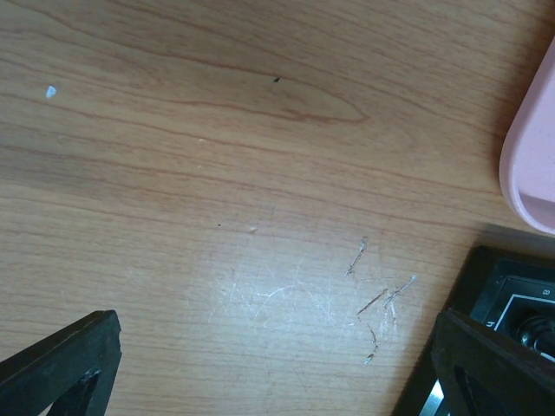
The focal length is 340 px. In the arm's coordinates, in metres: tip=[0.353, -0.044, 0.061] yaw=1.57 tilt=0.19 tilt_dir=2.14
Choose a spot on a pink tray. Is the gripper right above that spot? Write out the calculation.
Pink tray: pixel (526, 166)
Going straight down, the gripper lands at: (257, 255)
Gap right in the image ~ 0.115 m
Gap up in the image ~ 0.034 m
Image right, in the arm's axes = (cos(yaw), sin(yaw)) = (cos(1.57), sin(1.57)) = (0.001, 1.000)
Image up, in the arm's axes = (-sin(yaw), cos(yaw)) = (-1.000, 0.001)
Move = gap right * image right + gap up * image up = 0.115 * (0.001, 1.000) + 0.034 * (-1.000, 0.001) = (-0.034, 0.115) m
Goal = tip + move = (0.353, -0.044) + (-0.034, 0.115) = (0.319, 0.071) m
Distance to move = sqrt((-0.034)**2 + 0.115**2) = 0.120 m
Lined up (within 0.02 m)? 0.120 >= 0.02, so no
